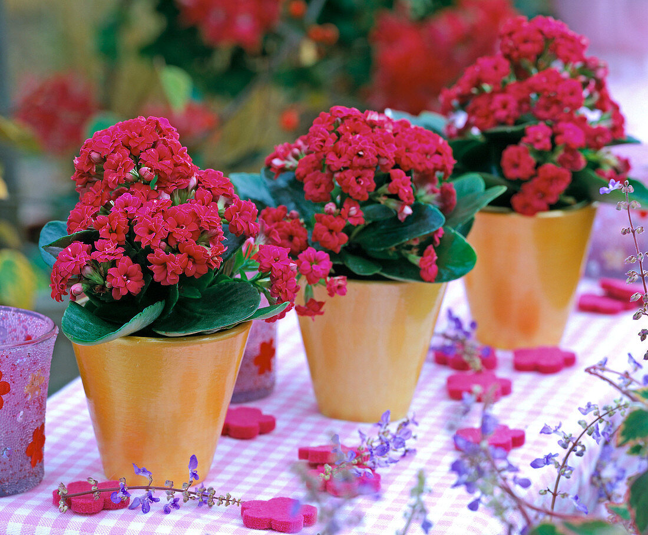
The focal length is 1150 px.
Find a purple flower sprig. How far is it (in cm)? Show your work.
Position in the image: (150, 489)
Edge pixels: (58, 493), (240, 498)
Size in pixels = √((240 - 58)² + (498 - 493)²) = 182 px
Physical size ≈ 9.8 cm
Distance from the camera = focal length · physical size / size in pixels = 1150 · 9.8 / 182 = 61.9 cm
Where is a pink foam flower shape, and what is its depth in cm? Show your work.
Position in the image: (278, 515)
Edge pixels: (241, 513), (317, 517)
Size in pixels = √((317 - 241)² + (517 - 513)²) = 76 px
Physical size ≈ 4.0 cm
Distance from the camera = focal length · physical size / size in pixels = 1150 · 4.0 / 76 = 60.5 cm
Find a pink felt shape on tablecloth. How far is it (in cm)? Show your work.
Position in the image: (89, 498)
Edge pixels: (52, 496), (129, 499)
Size in pixels = √((129 - 52)² + (499 - 496)²) = 77 px
Physical size ≈ 4.2 cm
Distance from the camera = focal length · physical size / size in pixels = 1150 · 4.2 / 77 = 62.7 cm
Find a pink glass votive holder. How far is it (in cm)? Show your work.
Position in the image: (257, 363)
Edge pixels: (246, 402), (267, 322)
Size in pixels = √((267 - 246)² + (402 - 322)²) = 83 px
Physical size ≈ 5.5 cm
Distance from the camera = focal length · physical size / size in pixels = 1150 · 5.5 / 83 = 76.2 cm
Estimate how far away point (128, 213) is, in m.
0.597
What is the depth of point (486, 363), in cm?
82.9
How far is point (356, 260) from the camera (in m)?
0.701
